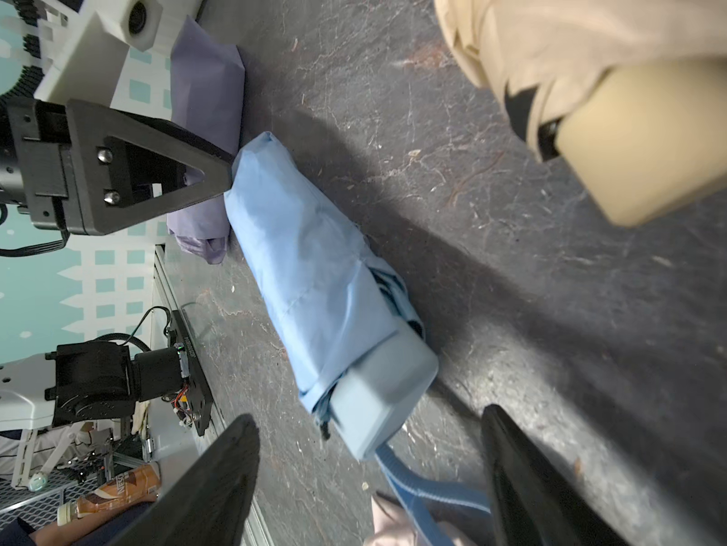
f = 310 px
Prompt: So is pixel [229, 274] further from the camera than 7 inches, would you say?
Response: Yes

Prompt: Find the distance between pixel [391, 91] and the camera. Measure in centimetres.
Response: Pixel [391, 91] sits about 15.0 centimetres away.

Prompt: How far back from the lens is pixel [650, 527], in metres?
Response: It's roughly 0.097 metres from the lens.

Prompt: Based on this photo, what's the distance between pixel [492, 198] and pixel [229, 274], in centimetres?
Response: Approximately 28.4 centimetres.

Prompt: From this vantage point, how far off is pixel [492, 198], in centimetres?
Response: 11.8 centimetres.

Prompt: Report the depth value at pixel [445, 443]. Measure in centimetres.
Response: Roughly 14.3 centimetres.

